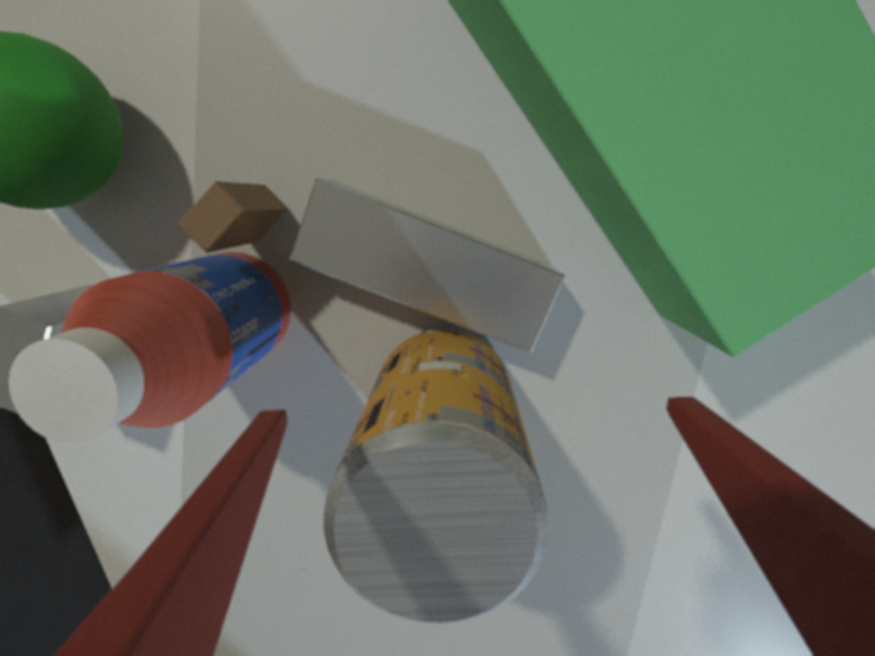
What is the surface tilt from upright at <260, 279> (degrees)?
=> 0
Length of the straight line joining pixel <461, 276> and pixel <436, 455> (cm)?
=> 9.7
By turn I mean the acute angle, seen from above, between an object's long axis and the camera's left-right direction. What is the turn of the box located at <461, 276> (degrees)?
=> 21
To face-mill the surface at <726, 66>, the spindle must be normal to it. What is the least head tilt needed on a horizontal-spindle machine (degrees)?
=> 90
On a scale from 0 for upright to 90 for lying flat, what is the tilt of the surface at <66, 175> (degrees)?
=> 25
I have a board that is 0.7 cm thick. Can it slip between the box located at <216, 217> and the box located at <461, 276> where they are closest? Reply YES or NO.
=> YES
